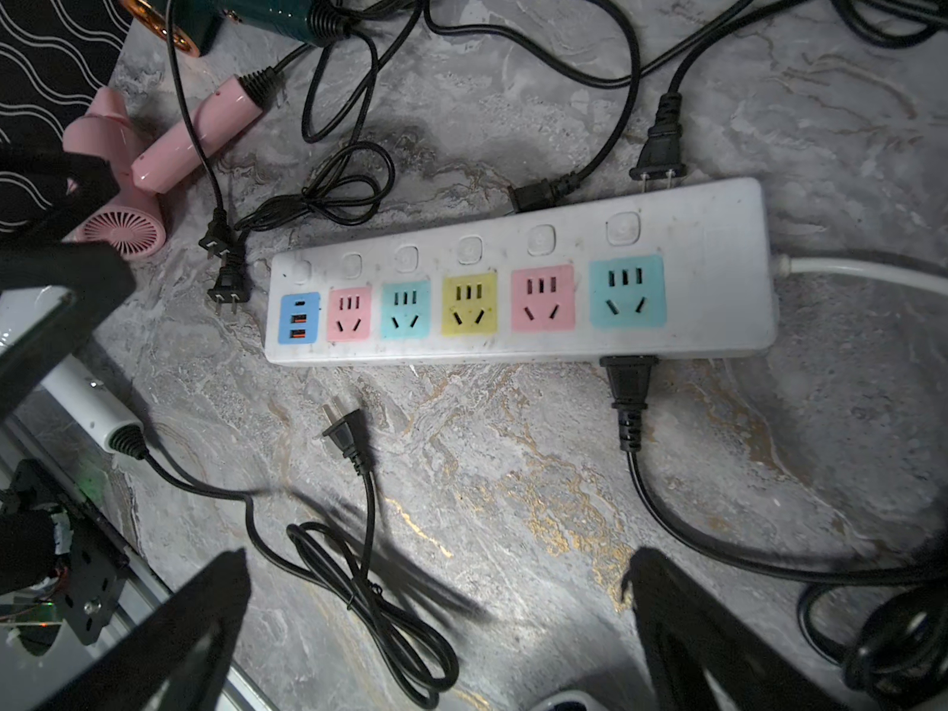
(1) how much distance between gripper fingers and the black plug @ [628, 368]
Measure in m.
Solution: Estimated at 0.148 m.
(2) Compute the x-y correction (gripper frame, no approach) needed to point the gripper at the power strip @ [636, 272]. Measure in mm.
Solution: Go 96 mm to the right and 30 mm up.
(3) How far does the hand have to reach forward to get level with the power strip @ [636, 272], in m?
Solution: Looks like 0.135 m.
